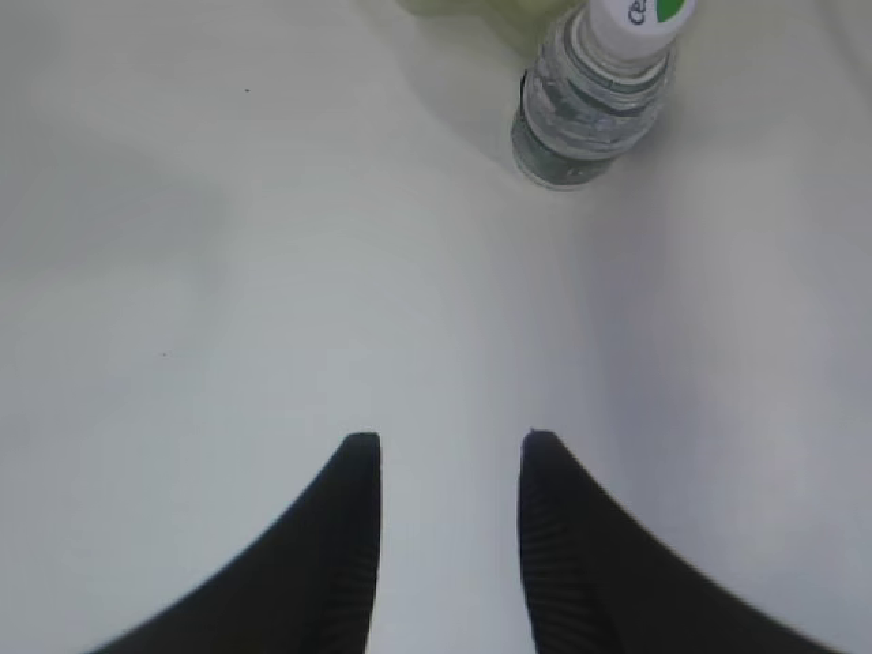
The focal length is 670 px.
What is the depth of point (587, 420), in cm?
38.5
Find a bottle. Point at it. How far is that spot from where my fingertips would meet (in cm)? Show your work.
Where the fingertips would meet: pixel (451, 502), depth ≈ 12.0 cm
Bottle: pixel (594, 89), depth ≈ 25.5 cm
Ahead = object depth - fingertip depth = 25.5 - 12.0 = 13.5 cm
Right of the fingertips ≈ 5.7 cm
Down from the fingertips ≈ -11.7 cm
Total distance = √(ahead² + right² + down²) = √(13.5² + 5.7² + (-11.7)²) = 18.8 cm
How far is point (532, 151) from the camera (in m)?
0.336
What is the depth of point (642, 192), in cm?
38.7
